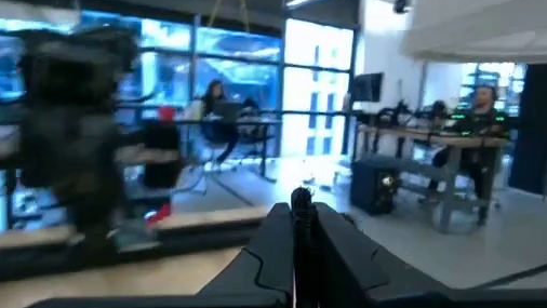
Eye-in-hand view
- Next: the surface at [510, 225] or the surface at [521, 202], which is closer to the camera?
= surface at [510, 225]
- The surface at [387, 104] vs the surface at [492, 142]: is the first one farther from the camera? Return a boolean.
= True
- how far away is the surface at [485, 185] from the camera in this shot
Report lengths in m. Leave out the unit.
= 3.23
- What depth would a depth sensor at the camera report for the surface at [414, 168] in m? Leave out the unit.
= 3.32
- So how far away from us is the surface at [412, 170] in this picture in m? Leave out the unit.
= 3.33
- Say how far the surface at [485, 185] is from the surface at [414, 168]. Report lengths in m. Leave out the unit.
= 0.66
